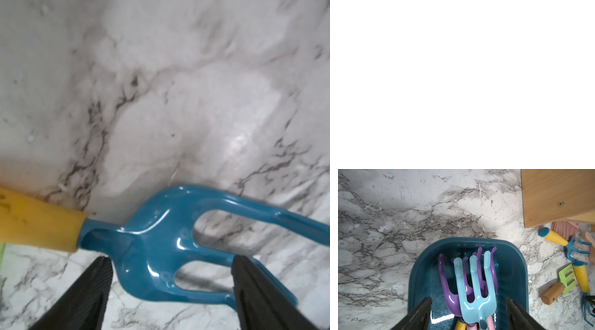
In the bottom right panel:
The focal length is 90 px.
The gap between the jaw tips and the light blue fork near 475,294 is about 3.4 centimeters.
